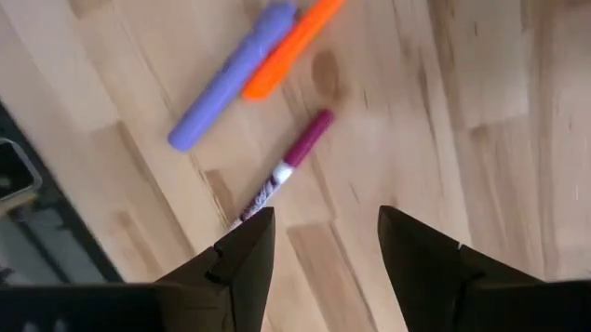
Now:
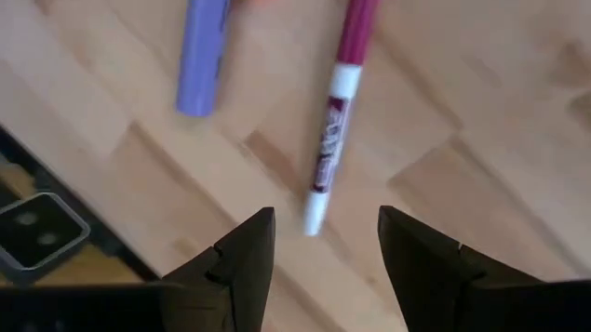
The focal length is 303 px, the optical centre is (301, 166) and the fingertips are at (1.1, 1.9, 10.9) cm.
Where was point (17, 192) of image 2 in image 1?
out of view
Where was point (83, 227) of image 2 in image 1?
[35, 177]
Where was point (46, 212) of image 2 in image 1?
[5, 158]
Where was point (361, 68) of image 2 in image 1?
[294, 169]
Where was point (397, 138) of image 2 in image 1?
[300, 210]
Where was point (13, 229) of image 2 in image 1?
out of view
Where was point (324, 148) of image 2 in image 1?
[258, 200]
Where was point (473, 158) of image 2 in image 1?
[336, 235]
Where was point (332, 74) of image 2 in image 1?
[277, 165]
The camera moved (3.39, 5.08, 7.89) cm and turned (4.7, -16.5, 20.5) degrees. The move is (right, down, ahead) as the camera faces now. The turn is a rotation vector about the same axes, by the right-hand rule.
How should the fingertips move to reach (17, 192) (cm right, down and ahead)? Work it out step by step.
Same point in image 1: out of view, so can't triangulate
Estimated depth ≈ 20.4 cm
Right of the camera ≈ -19.4 cm
Down from the camera ≈ 1.7 cm
From the fingertips = (right, down, depth) − fingertips = (-19.4, 1.7, 20.4) − (1.1, 1.9, 10.9) = (-20.5, -0.2, 9.5) cm
Would the fingertips close on that exact spot? no
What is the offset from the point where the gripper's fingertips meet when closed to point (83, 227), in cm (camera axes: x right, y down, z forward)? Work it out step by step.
Same point in image 1: (35, 177)
Lens distortion: small
Corrected for the turn = (35, 177) rotated by (-4.7, 16.5, -20.5) degrees = (177, 262)
Shift in x = 177 − 83 = 94 px
Pixels from centre = 177 − 301 = -124 px
Depth = (focal length × move right − pixels from centre × move ahead) / shift = (303 × 3.39 − (-124) × 7.89) / 94 = (1027.17 − (-978.36)) / 94 = 2005.53 / 94 = 21.3 cm
Right of the camera ≈ -15.5 cm
Down from the camera ≈ 4.3 cm
From the fingertips = (right, down, depth) − fingertips = (-15.5, 4.3, 21.3) − (1.1, 1.9, 10.9) = (-16.6, 2.4, 10.4) cm
Would the fingertips close on that exact spot? no
